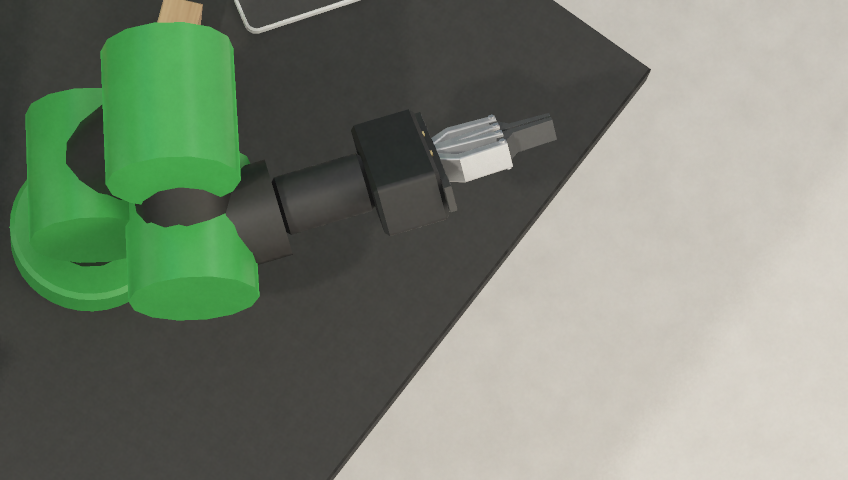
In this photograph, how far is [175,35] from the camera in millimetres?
2069

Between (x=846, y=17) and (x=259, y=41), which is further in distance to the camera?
(x=846, y=17)

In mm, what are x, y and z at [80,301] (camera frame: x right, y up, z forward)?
(-276, -49, 2276)

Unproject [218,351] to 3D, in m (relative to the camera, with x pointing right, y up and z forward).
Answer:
(-0.167, -0.091, 2.302)

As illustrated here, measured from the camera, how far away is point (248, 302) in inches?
85.02

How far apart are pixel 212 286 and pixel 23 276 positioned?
0.799 ft

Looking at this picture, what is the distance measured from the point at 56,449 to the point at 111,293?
5.20 inches

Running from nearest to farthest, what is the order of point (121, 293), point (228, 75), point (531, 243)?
1. point (228, 75)
2. point (121, 293)
3. point (531, 243)

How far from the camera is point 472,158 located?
2.144 metres

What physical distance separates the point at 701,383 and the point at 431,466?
0.340 m

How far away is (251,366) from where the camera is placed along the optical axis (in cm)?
230.1

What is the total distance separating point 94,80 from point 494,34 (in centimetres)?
34.5

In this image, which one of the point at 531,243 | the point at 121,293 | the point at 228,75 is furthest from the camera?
the point at 531,243

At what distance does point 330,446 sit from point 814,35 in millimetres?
1418

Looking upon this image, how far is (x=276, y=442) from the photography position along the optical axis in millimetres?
2280

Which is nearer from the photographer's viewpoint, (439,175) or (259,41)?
(439,175)

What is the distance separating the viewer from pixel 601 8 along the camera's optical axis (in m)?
3.495

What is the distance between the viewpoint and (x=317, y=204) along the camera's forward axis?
2.144 metres

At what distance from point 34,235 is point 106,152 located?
0.399 ft

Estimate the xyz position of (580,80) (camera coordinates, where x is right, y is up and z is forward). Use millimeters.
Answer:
(134, 137, 2428)

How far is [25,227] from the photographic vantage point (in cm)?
228.3

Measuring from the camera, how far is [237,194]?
6.987ft
